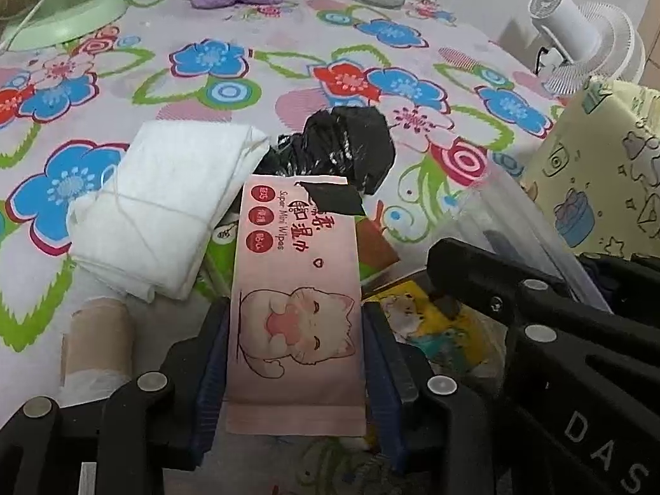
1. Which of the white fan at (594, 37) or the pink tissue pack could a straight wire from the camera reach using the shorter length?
the pink tissue pack
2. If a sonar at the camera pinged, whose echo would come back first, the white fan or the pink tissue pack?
the pink tissue pack
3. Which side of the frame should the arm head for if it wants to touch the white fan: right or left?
right
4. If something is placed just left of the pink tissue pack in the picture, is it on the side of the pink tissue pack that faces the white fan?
no
